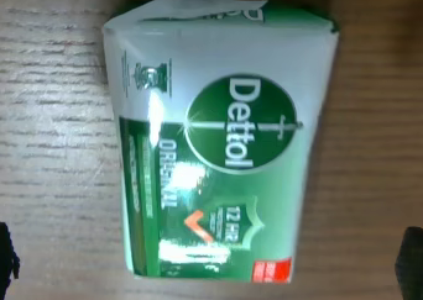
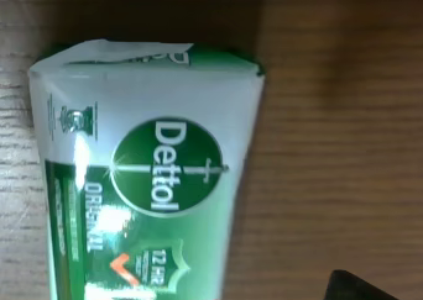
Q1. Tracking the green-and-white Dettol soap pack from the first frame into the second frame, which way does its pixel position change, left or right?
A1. Left.

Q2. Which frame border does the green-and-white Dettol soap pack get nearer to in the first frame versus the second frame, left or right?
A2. Right.

